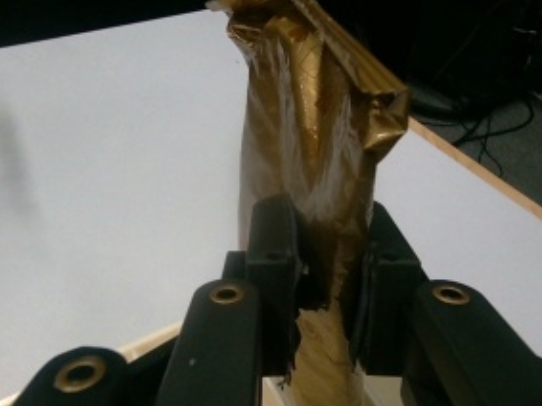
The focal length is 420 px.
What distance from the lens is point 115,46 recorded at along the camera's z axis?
54.6 cm

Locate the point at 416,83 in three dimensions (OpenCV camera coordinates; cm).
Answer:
(56.3, -46.2, 161.3)

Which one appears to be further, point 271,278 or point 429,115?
point 429,115

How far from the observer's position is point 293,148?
0.091 m

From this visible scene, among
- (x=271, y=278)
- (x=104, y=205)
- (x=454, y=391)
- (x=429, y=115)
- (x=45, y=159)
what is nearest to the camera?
(x=454, y=391)

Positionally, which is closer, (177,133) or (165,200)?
(165,200)

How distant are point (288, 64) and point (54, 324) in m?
0.239

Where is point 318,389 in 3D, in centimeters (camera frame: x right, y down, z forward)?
(1.1, 4.4, 9.6)

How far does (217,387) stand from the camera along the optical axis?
0.170ft

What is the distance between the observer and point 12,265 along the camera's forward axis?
0.945ft

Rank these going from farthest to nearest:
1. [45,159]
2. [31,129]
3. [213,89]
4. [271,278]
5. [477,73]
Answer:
[477,73]
[213,89]
[31,129]
[45,159]
[271,278]

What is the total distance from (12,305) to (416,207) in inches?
11.68

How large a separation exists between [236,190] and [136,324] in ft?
0.447

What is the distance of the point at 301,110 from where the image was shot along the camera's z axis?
0.084 m

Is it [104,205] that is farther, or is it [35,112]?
[35,112]

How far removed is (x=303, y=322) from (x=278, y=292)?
0.060 feet

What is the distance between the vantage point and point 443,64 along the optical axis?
145.6cm

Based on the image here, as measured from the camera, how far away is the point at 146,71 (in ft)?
1.634

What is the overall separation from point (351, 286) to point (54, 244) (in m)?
0.280

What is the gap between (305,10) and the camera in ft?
0.295

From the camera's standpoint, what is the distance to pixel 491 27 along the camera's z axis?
4.359 feet

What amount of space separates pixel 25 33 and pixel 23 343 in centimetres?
72.8

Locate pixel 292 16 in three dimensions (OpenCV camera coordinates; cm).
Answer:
(0.5, -4.2, 9.5)
